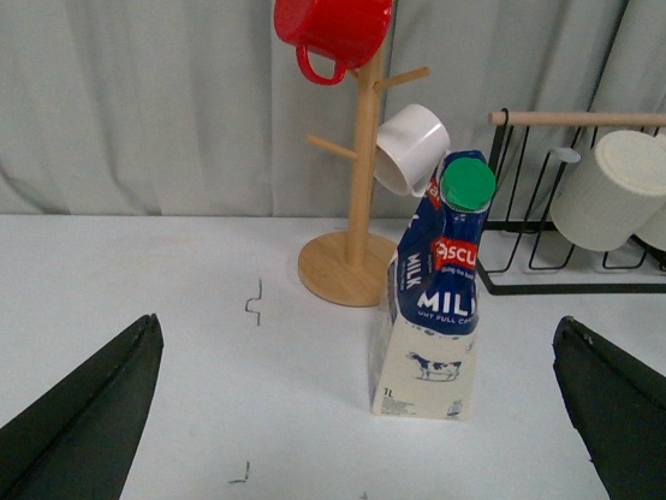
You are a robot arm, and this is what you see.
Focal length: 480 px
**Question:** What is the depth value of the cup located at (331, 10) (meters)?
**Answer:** 0.342m

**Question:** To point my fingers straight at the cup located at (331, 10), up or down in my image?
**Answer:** up

